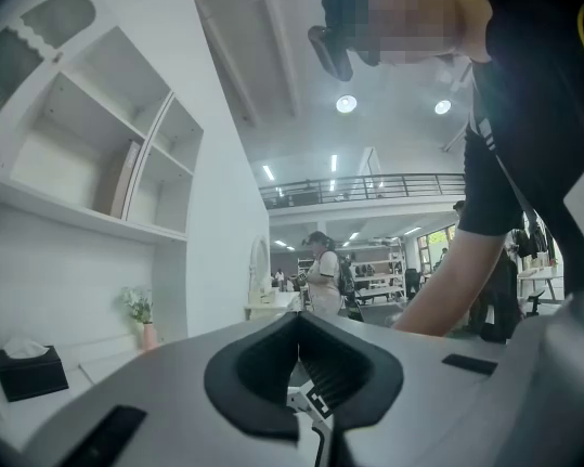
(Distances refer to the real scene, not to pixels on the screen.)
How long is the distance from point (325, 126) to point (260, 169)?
2633 millimetres

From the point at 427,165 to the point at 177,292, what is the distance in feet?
22.797

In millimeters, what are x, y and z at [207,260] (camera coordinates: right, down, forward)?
(-597, 192, 1074)

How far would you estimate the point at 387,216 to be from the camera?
4252 mm

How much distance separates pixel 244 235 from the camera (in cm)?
186.9

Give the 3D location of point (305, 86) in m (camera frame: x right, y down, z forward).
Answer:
(0.373, -4.265, 3.778)

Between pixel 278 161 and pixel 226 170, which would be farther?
pixel 278 161

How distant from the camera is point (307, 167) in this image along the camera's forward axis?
212.67 inches

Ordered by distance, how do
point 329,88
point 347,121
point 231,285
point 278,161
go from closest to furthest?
point 231,285 → point 329,88 → point 347,121 → point 278,161

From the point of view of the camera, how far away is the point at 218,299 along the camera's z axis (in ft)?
3.705

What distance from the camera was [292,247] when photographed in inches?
216.93

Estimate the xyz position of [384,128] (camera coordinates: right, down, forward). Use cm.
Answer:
(295.8, -339.2, 432.9)

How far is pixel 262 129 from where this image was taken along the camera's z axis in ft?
15.582

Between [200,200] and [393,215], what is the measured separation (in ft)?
15.521

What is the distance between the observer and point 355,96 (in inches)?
150.91

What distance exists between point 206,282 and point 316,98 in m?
5.433

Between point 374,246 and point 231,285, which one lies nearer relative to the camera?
point 231,285

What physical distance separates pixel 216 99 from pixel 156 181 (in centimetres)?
127.5

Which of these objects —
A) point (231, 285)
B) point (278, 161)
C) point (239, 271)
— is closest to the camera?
point (231, 285)

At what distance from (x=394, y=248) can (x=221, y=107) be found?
18.827 ft

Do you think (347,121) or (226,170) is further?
(347,121)

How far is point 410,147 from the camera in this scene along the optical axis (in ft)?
14.937

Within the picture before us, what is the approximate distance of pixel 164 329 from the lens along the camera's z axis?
59.0 cm
